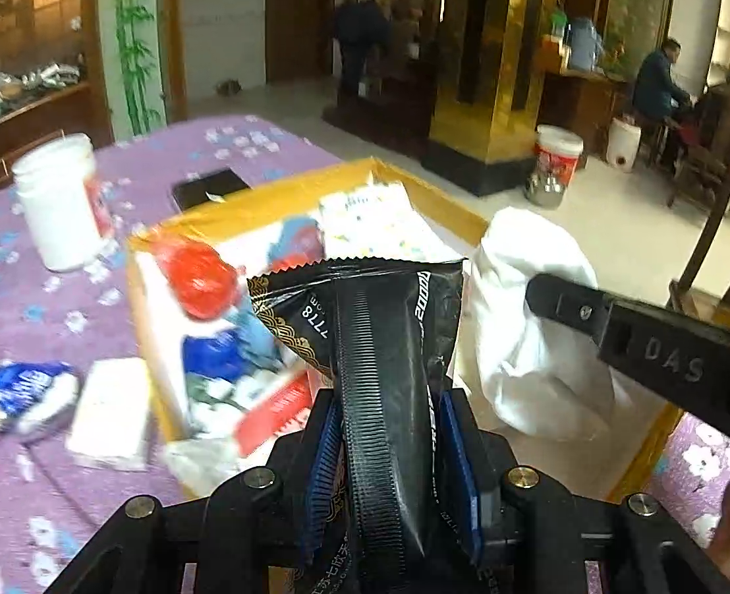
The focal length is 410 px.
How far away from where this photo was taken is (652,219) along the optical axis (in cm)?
206.8

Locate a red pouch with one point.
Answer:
[199, 274]

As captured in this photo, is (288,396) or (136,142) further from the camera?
(136,142)

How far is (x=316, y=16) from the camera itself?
13.295 ft

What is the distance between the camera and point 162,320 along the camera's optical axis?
0.253 meters

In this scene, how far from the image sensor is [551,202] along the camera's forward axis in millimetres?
2041

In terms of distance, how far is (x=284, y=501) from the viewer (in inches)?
2.81

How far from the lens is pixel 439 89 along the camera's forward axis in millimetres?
2001

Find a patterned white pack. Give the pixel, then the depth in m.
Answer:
[373, 222], 0.222 m

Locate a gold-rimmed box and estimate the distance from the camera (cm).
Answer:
[304,186], 33.1 cm

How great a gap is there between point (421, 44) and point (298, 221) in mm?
3558

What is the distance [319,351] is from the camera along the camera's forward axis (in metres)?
0.122

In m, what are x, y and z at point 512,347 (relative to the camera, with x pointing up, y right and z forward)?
(-0.020, 0.059, 0.156)

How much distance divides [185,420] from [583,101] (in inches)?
108.74

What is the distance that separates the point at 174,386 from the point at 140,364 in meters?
0.036

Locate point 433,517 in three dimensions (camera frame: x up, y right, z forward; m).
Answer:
(-0.050, 0.015, 0.082)

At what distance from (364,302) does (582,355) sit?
8.8cm

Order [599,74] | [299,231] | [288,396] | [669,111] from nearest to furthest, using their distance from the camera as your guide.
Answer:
[288,396]
[299,231]
[599,74]
[669,111]

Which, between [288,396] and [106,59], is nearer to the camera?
[288,396]

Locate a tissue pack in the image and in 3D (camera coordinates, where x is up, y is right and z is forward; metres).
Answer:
(110, 424), at (-0.065, -0.133, 0.173)

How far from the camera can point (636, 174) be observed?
105.77 inches

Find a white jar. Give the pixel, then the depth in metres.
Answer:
(58,199), 0.263 metres

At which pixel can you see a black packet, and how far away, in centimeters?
(383, 338), 10.5 centimeters
